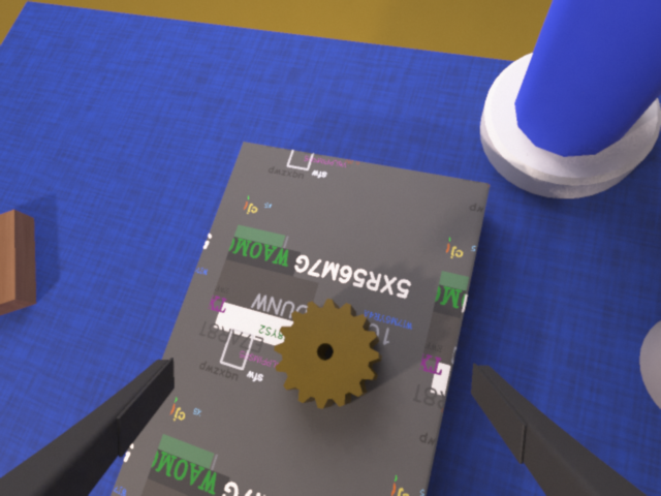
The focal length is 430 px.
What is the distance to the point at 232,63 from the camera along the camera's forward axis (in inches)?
12.40

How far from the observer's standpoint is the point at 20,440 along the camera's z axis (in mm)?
257

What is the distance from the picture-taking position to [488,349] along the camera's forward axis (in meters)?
0.224

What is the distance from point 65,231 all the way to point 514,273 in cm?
29.4

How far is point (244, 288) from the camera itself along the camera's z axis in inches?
8.87

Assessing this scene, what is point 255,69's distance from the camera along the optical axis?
1.015 feet

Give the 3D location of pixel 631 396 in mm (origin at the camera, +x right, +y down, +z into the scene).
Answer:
(146, 72, 206)

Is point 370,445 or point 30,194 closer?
point 370,445

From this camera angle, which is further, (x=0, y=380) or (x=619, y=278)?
(x=0, y=380)

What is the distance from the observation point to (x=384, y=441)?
0.191m

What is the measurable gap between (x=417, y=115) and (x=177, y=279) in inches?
7.32

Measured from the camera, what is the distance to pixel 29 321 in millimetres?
280

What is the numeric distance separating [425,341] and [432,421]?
0.035 meters

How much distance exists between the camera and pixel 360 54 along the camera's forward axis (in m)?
0.296

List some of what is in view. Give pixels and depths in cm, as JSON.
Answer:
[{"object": "gear", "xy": [314, 347], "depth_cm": 18.9}, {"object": "book", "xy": [272, 271], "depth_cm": 22.5}, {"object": "block", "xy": [17, 261], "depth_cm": 27.9}]

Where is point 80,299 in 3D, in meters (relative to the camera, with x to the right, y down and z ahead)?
(-0.164, 0.033, 0.279)

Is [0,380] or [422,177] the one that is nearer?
[422,177]

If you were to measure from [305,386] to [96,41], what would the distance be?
334mm
